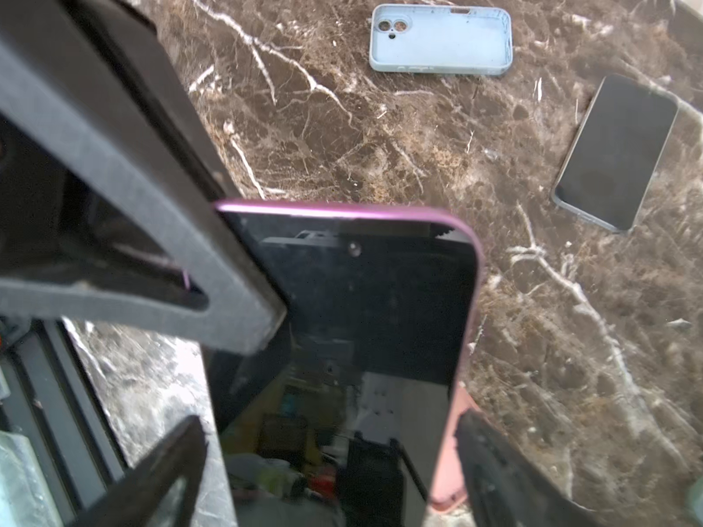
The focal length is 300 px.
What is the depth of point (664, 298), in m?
0.254
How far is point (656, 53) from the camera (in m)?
0.308
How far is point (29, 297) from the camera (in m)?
0.065
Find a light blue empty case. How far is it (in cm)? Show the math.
Position in the image: (440, 41)
Edge pixels: (370, 37), (512, 41)
Size in the image = √((512 - 370)² + (41 - 37)²) = 142 px
Physical size ≈ 15.2 cm
Distance from the camera = focal length · physical size / size in the image = 300 · 15.2 / 142 = 32.1 cm
